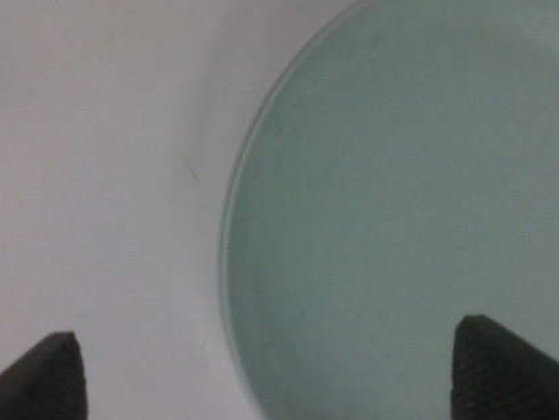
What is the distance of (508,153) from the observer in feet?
0.778

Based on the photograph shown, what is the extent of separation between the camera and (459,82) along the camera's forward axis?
0.750 ft

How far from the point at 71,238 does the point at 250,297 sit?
0.202ft

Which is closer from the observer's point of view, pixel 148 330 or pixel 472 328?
pixel 472 328

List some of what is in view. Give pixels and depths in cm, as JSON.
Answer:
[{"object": "green bowl", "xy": [455, 204], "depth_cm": 23.1}]

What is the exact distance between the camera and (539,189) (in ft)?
0.795

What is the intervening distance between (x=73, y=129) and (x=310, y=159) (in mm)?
79

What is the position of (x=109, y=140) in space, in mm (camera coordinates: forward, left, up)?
(191, 54, 22)

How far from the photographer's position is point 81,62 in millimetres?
188

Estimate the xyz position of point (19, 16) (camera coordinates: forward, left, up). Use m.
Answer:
(0.182, 0.078, 0.058)

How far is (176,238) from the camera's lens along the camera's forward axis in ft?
0.651

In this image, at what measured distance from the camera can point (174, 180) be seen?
0.649 feet

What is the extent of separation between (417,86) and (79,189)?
12.4 centimetres

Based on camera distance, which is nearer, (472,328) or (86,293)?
(472,328)

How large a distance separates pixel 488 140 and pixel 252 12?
0.101m

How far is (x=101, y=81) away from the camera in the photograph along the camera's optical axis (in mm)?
190

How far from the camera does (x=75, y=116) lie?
0.188 metres

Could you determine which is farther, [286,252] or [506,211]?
[506,211]
